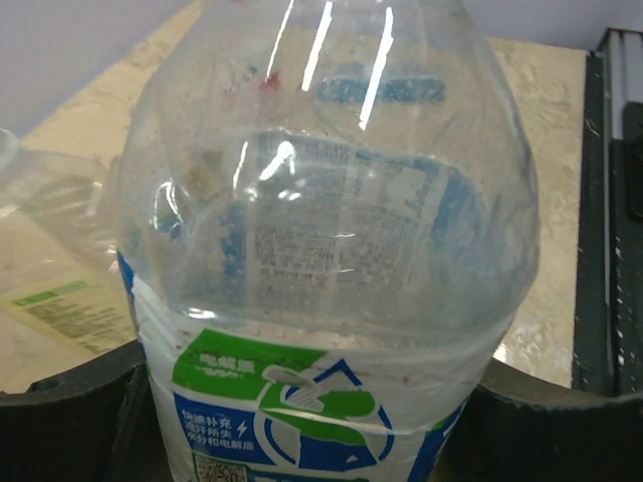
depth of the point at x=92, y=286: 21.4 cm
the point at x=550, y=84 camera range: 54.5 cm
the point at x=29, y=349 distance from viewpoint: 35.2 cm
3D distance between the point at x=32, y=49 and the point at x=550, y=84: 70.9 cm
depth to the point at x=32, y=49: 51.9 cm
